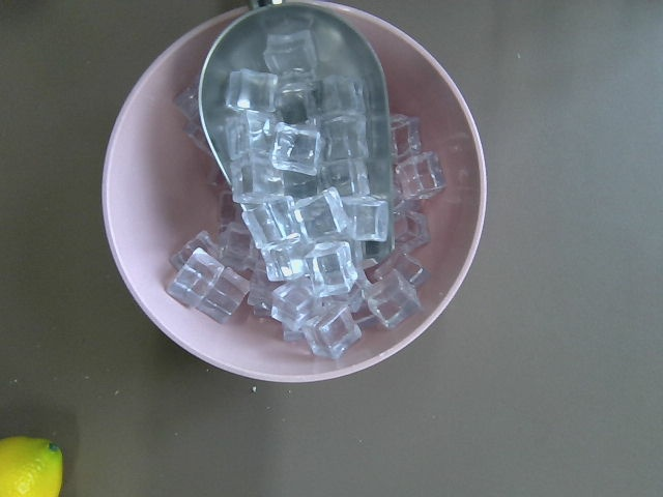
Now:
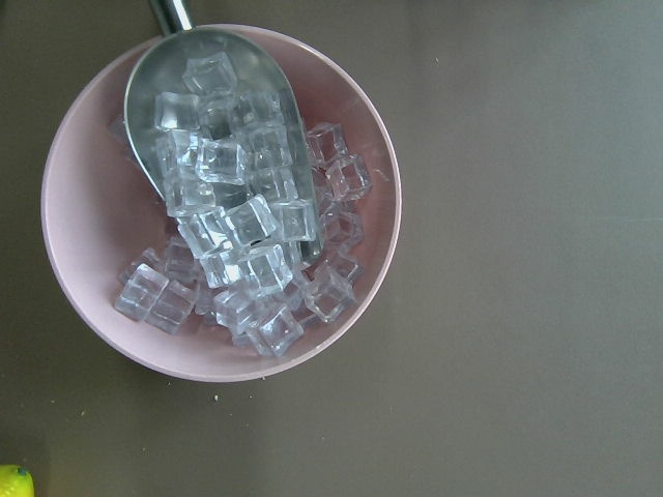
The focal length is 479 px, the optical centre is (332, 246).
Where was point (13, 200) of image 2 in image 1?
[63, 166]
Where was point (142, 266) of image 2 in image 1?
[198, 250]
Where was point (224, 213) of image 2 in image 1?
[293, 204]
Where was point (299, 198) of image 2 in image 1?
[372, 194]
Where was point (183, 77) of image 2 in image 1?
[264, 54]
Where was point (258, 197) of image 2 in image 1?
[331, 190]
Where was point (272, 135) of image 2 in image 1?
[353, 124]
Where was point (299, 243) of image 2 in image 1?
[367, 242]
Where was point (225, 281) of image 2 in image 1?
[287, 275]
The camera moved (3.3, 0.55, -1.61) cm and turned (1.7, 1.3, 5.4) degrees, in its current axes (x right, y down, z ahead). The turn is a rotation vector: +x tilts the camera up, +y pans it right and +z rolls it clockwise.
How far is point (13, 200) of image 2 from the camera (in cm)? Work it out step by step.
Match in image 1: (63, 166)
Lens distortion: small
With the camera's turn undone = (63, 166) rotated by (-1.7, -1.3, -5.4) degrees = (44, 206)
Disparity in x = 44 - 13 = 31 px
Pixels from centre = 44 - 332 = -288 px
Depth = (focal length * move right - pixels from centre * move ahead) / disparity = (479 * 3.3 - (-288) * (-1.61)) / 31 = (1580.7 - 463.68) / 31 = 1117.02 / 31 = 36.0 cm
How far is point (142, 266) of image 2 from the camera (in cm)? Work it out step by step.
Match in image 1: (198, 250)
Lens distortion: small
With the camera's turn undone = (198, 250) rotated by (-1.7, -1.3, -5.4) degrees = (188, 277)
Disparity in x = 188 - 142 = 46 px
Pixels from centre = 188 - 332 = -144 px
Depth = (focal length * move right - pixels from centre * move ahead) / disparity = (479 * 3.3 - (-144) * (-1.61)) / 46 = (1580.7 - 231.84) / 46 = 1348.86 / 46 = 29.3 cm
